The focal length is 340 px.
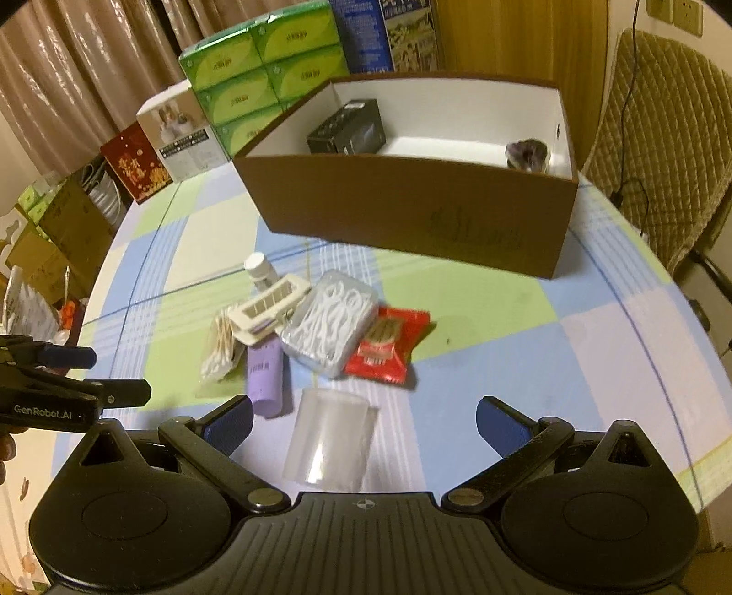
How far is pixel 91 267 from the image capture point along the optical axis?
0.987 m

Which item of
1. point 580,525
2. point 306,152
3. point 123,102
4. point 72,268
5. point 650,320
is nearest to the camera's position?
point 580,525

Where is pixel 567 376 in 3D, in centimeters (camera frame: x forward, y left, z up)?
(24.0, -16.3, -4.9)

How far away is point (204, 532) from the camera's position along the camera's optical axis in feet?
0.145

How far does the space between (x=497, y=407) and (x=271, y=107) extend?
1.985 ft

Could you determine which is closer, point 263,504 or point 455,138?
point 263,504

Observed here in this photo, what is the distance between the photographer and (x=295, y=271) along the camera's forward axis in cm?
37.6

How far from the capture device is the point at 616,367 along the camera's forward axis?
0.230 m

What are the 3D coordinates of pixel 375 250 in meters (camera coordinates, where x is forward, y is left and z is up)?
(0.366, -0.011, 0.072)

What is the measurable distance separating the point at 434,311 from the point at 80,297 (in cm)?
126.8

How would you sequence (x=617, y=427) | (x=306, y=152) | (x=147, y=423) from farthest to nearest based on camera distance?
(x=306, y=152), (x=147, y=423), (x=617, y=427)

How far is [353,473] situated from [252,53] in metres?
0.598

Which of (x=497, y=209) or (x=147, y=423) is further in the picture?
(x=147, y=423)

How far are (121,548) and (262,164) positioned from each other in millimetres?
346

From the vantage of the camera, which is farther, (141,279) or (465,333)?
(141,279)

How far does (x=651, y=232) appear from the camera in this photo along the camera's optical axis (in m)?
0.605

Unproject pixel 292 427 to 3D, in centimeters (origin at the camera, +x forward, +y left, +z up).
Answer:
(26.9, 6.0, -9.2)

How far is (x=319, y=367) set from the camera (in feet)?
0.912

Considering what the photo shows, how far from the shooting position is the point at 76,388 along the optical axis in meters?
0.133

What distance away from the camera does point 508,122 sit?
0.388m

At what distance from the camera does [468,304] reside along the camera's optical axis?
11.87 inches

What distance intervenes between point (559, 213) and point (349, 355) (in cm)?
20.5

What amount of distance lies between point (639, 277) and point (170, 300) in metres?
0.556
